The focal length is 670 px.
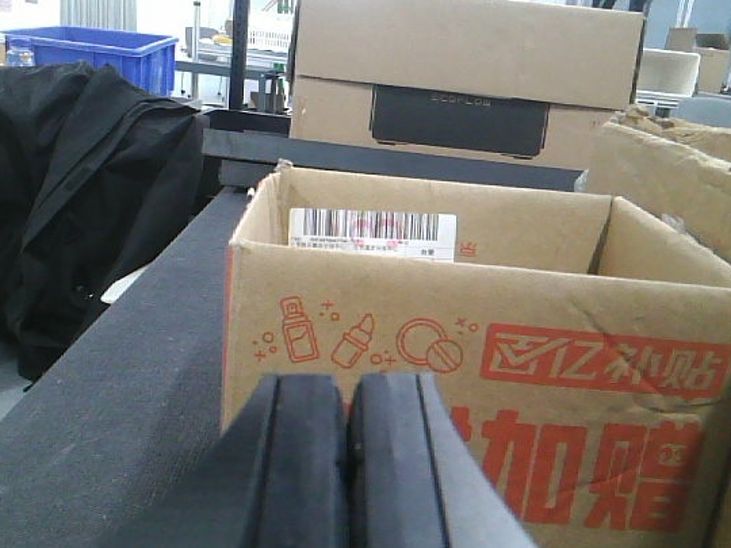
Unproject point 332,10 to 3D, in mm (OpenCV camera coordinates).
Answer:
(-43, -344, 851)

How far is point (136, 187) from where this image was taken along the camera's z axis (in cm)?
102.3

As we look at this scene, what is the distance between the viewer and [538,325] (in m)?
0.24

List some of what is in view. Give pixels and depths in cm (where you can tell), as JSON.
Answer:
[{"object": "open-topped red-printed carton", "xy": [500, 380], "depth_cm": 25.3}, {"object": "closed carton", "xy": [459, 68], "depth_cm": 88.4}, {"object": "dark felt-like tabletop", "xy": [122, 394], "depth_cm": 42.1}, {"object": "blue bin", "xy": [95, 54]}]

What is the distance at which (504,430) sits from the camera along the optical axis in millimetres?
262

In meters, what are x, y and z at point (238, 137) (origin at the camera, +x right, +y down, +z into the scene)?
(-0.176, -0.190, 0.912)

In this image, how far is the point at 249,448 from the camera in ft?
0.27

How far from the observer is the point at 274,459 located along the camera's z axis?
8.2 centimetres

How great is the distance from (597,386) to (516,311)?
4.1cm

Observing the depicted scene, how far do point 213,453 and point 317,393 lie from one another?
1.7 cm

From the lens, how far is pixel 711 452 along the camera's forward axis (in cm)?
26.4

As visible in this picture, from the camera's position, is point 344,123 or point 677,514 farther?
point 344,123

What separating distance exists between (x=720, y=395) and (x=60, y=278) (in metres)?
1.05

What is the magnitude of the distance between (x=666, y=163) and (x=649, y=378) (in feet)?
0.43

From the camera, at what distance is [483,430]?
26.6 cm

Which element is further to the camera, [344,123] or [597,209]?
[344,123]

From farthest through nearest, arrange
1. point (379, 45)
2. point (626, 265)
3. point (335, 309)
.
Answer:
1. point (379, 45)
2. point (626, 265)
3. point (335, 309)

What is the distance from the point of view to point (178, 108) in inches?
40.69
